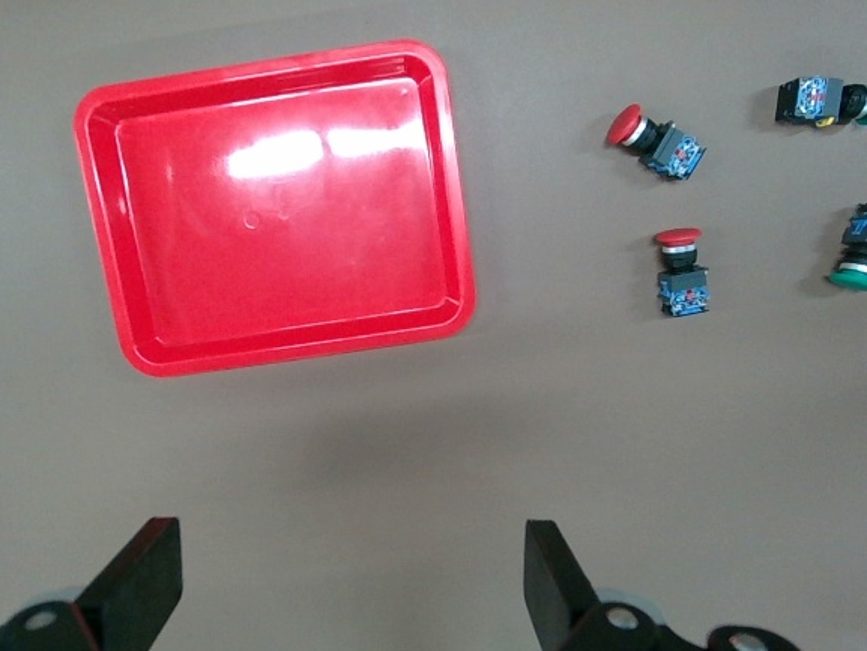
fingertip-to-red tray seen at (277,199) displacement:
Left 0.097 m; up 0.133 m; forward 0.394 m
